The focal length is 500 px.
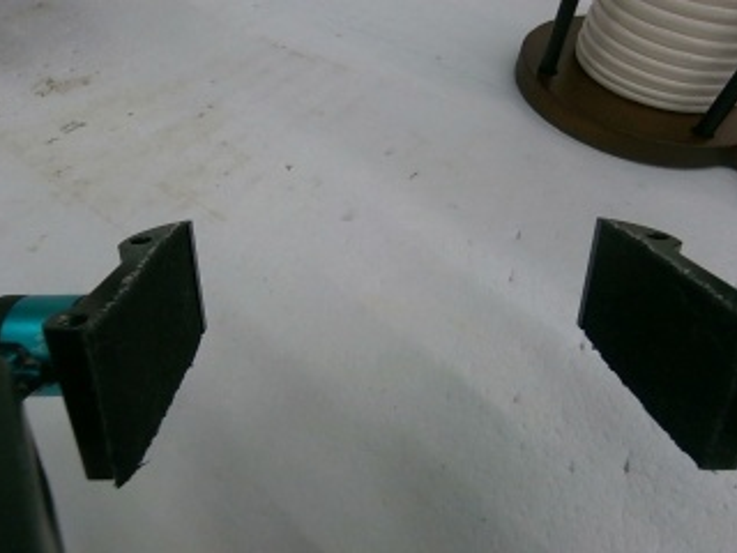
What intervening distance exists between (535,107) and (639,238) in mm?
138

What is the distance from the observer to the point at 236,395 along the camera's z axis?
0.121 meters

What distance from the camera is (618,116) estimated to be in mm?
196

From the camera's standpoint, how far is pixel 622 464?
0.120m

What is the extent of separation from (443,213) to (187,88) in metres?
0.117

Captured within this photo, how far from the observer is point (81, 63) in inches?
8.10

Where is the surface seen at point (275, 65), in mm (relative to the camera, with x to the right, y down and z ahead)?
(-41, -92, 217)

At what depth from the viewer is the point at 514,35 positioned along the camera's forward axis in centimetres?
25.4

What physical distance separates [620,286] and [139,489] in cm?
10.6

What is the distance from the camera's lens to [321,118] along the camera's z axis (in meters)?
0.195

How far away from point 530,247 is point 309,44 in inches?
5.66

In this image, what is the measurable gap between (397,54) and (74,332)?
21.0 centimetres

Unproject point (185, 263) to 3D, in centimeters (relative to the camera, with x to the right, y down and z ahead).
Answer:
(-3.5, -0.2, 9.4)

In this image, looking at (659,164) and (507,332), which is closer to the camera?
(507,332)

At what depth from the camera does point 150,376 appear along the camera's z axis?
0.256 ft

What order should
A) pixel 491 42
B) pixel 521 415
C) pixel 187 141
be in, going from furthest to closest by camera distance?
pixel 491 42 → pixel 187 141 → pixel 521 415

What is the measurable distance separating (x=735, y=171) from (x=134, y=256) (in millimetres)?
217

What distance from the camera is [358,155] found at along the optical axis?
183mm

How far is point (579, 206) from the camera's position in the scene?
17.7cm

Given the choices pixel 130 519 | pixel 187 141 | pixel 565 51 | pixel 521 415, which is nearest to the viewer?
pixel 130 519

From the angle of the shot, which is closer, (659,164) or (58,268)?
(58,268)

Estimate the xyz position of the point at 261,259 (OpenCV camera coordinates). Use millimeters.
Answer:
(-32, -5, 148)

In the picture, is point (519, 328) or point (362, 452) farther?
point (519, 328)
